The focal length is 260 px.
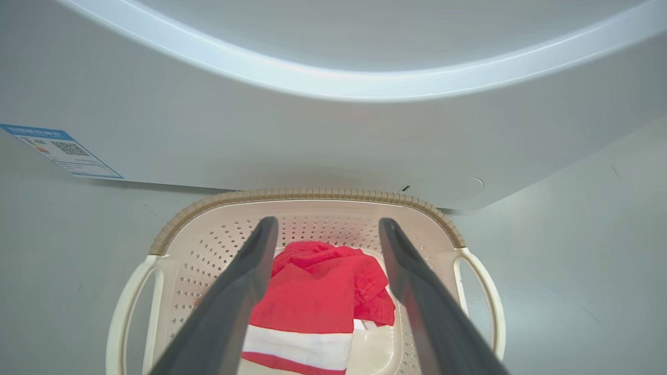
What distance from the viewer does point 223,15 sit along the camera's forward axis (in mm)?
146

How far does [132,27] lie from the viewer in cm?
13.8

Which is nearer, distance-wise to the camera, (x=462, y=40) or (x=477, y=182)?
(x=462, y=40)

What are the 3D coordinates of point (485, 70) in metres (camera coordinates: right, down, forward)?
(0.100, -0.075, 0.165)

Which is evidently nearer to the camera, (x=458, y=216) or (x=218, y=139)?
(x=218, y=139)

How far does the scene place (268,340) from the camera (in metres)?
0.236

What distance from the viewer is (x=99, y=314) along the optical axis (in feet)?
0.881

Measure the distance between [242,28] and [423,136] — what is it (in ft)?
0.540

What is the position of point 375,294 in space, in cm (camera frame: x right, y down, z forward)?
(4.5, 11.6, 26.8)

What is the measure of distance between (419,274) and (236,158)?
0.763ft

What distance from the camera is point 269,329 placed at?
0.766 feet

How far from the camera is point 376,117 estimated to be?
20.3 centimetres

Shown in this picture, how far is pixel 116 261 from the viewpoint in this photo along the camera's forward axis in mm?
293

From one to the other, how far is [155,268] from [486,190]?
0.387 metres

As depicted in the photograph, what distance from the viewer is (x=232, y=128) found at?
215 millimetres

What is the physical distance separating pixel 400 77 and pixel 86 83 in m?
0.215

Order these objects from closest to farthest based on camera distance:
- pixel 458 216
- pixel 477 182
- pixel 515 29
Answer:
pixel 515 29, pixel 477 182, pixel 458 216

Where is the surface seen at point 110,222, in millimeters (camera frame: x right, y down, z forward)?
(-275, 48, 307)

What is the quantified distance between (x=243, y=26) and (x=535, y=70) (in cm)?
18.7

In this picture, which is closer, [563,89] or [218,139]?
[563,89]

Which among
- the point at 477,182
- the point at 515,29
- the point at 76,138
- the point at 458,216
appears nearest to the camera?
the point at 515,29

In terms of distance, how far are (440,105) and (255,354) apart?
274mm

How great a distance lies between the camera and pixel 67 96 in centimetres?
17.6
